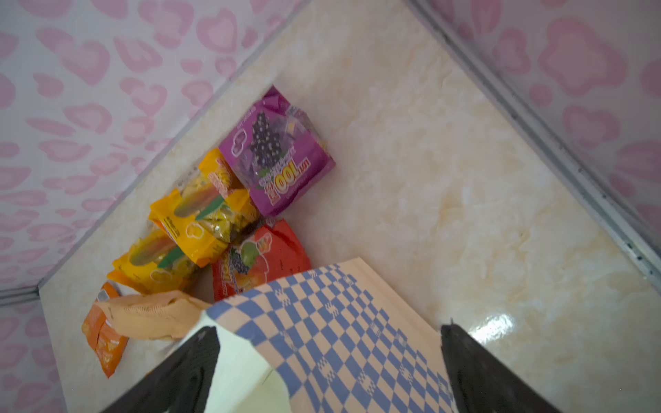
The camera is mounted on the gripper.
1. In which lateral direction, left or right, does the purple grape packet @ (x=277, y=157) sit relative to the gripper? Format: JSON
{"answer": "left"}
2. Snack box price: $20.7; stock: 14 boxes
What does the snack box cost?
The snack box costs $20.7.
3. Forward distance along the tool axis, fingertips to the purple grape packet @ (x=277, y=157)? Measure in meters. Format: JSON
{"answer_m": 0.274}
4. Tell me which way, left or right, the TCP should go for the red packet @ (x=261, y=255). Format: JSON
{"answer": "left"}
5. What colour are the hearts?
Pink
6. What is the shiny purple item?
It is a wrapped packet with a picture of dark grapes on it.
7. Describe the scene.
Several colourful packets in purple, yellow, red and orange lie on a pale, marble-look surface. A blue-and-white checked item with tan edges is in front of them, between two dark gripper fingers. Panels with a pink heart pattern border the surface.
